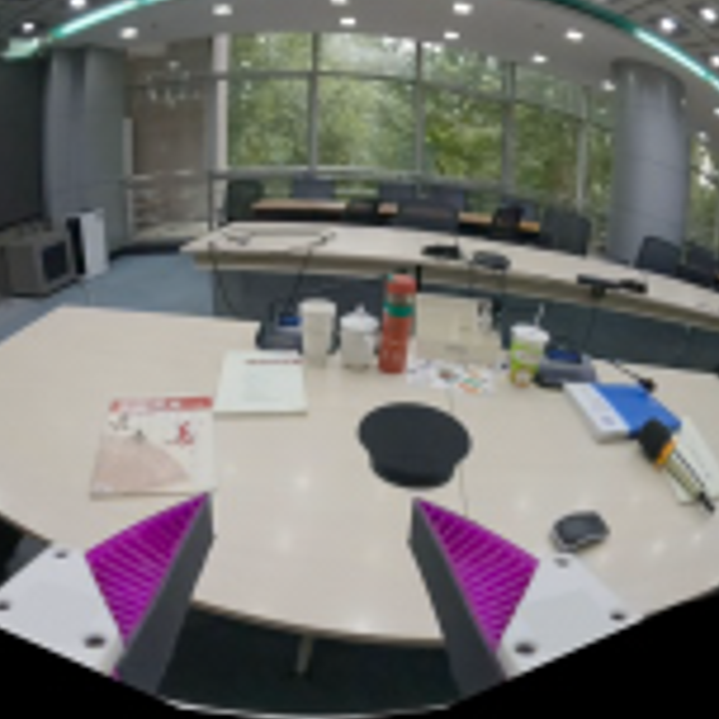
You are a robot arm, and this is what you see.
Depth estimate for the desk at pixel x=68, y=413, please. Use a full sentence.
Looking through the camera, the desk at pixel x=68, y=413 is about 0.70 m away.
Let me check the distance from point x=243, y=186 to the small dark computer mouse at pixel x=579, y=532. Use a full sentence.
Measured in 3D, the distance from point x=243, y=186 to the small dark computer mouse at pixel x=579, y=532 is 4.69 m.
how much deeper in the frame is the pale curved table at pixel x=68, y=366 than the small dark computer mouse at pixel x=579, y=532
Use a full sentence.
The pale curved table at pixel x=68, y=366 is more remote from the camera than the small dark computer mouse at pixel x=579, y=532 by 0.35 m.
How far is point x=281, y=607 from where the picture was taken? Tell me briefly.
Measured from the camera, point x=281, y=607 is 0.43 m away.
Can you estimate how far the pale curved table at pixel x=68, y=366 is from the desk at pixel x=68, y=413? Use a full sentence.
As the crow flies, the desk at pixel x=68, y=413 to the pale curved table at pixel x=68, y=366 is 0.23 m.
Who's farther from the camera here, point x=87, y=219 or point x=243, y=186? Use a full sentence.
Of the pair point x=87, y=219 and point x=243, y=186, the one farther out is point x=243, y=186.
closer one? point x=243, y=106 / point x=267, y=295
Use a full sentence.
Of point x=243, y=106 and point x=267, y=295, nearest the camera position is point x=267, y=295.
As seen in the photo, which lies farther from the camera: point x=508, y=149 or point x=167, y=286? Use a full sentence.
Ranking point x=508, y=149 and point x=167, y=286 by depth, the farther comes out as point x=508, y=149.
